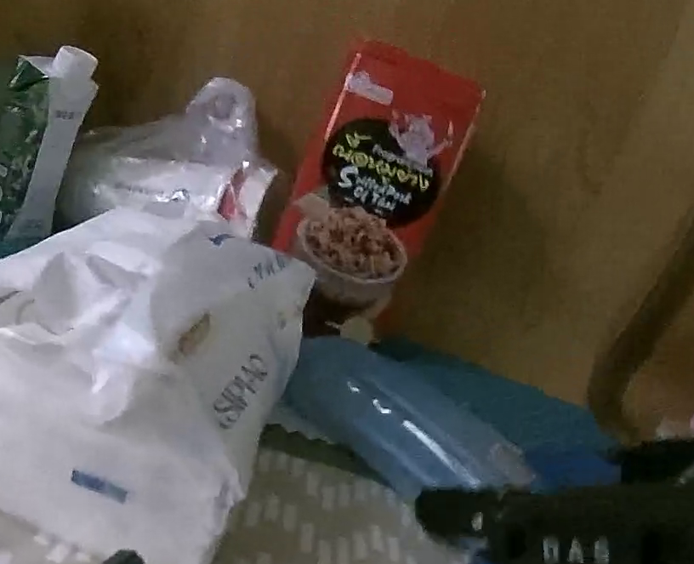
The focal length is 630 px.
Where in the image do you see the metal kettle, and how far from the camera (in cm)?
I don't see the metal kettle anywhere in the frame.
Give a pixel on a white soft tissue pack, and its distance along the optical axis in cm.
121,389, 14.3 cm
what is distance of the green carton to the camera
roughly 34.8 cm
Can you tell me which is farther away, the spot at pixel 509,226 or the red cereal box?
the spot at pixel 509,226
